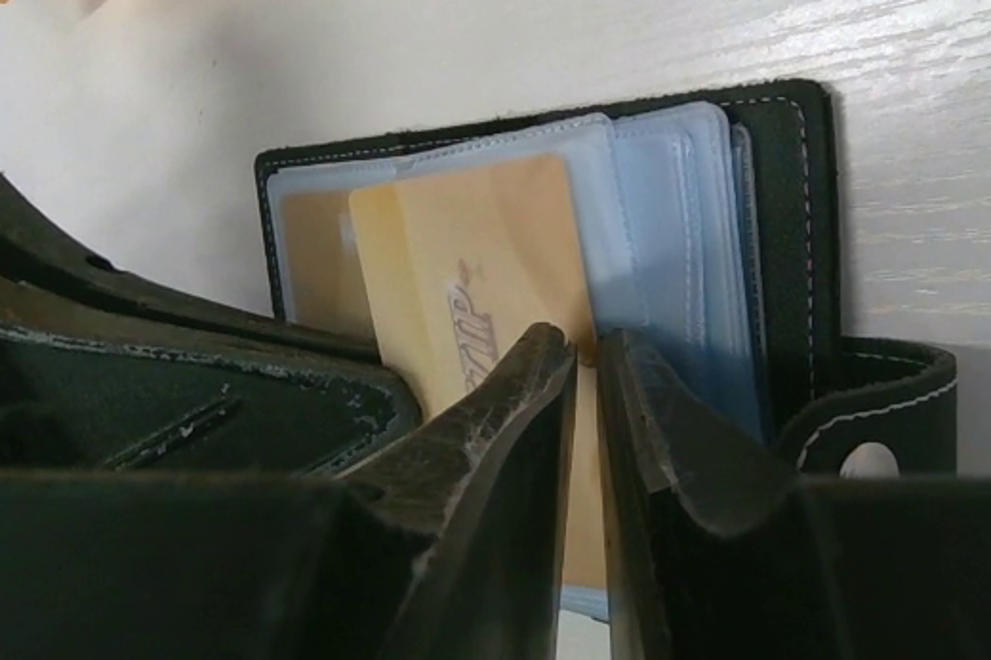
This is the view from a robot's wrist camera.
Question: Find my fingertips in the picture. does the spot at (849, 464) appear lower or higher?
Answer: lower

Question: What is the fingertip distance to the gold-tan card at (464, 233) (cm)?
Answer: about 3.8 cm

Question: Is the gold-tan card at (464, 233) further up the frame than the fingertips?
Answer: yes

